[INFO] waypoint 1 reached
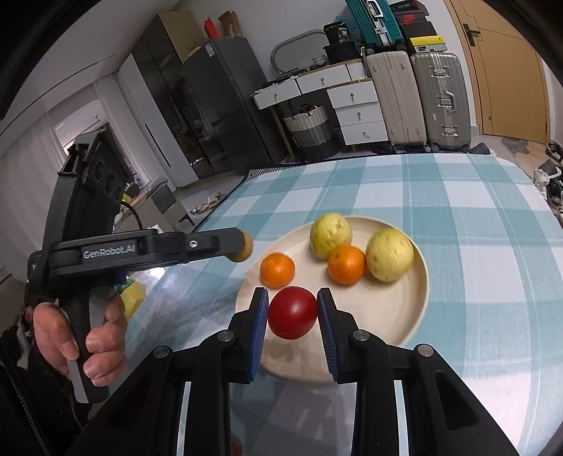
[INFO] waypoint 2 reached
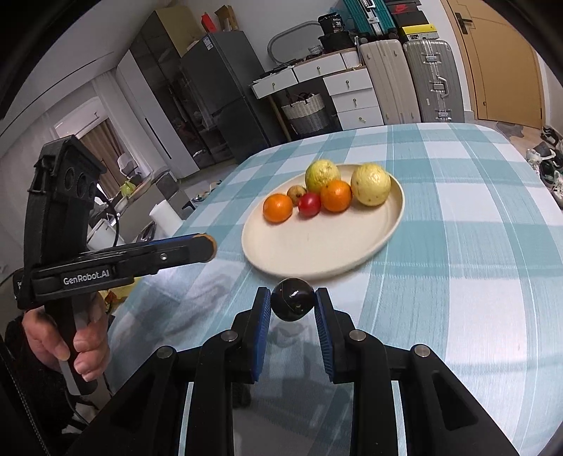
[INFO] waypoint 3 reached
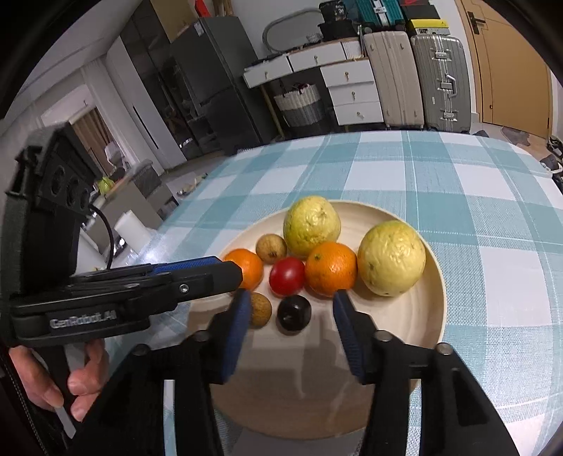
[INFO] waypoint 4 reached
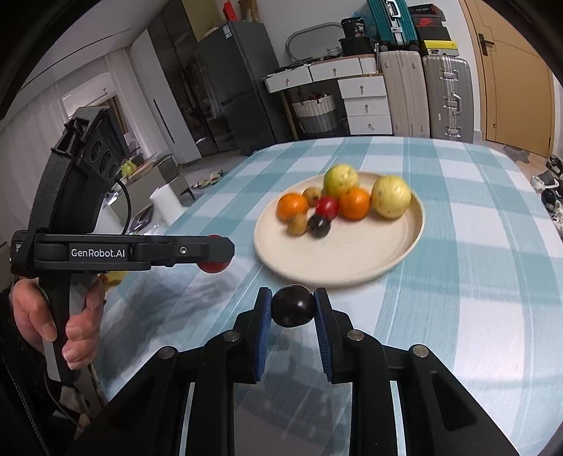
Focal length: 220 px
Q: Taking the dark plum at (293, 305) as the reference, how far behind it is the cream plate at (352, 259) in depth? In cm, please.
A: 10.5
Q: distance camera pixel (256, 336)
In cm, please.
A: 8.1
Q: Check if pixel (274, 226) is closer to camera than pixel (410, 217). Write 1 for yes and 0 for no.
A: 0
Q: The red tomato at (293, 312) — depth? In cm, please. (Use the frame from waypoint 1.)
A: 11.8
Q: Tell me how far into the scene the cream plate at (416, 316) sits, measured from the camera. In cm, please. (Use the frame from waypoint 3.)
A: 12.8
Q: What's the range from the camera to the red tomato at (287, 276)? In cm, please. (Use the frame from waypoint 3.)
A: 16.4
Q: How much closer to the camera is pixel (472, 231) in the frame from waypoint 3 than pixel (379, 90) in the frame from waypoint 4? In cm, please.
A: 107.4
